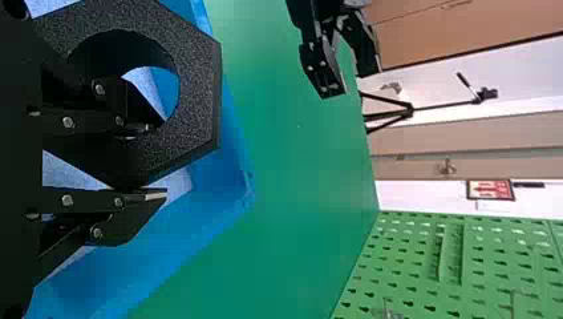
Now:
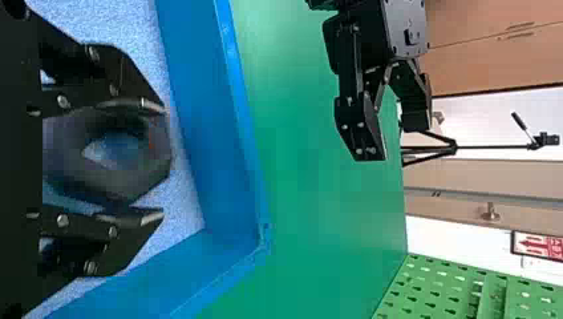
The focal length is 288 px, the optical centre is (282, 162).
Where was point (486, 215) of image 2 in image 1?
[444, 171]
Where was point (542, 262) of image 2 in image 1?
[492, 202]
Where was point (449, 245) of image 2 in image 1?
[415, 200]
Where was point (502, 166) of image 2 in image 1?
[455, 126]
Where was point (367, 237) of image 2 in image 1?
[340, 196]
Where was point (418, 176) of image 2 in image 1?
[383, 143]
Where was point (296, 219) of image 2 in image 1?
[275, 180]
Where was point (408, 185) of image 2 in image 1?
[375, 153]
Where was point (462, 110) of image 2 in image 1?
[417, 79]
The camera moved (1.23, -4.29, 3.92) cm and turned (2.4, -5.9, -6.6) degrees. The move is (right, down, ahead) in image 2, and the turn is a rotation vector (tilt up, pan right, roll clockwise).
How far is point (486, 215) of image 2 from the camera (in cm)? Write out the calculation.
In image 1: (444, 171)
Lens distortion: small
Corrected for the turn = (444, 171) rotated by (-2.4, 5.9, 6.6) degrees = (483, 206)
Shift in y = 206 - 215 = -9 px, too small to triangulate
Depth by eye: about 133.7 cm
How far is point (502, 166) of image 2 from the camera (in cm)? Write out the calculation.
In image 1: (455, 126)
Lens distortion: small
Corrected for the turn = (455, 126) rotated by (-2.4, 5.9, 6.6) degrees = (500, 159)
Shift in y = 159 - 166 = -7 px, too small to triangulate
Depth by eye: about 180.7 cm
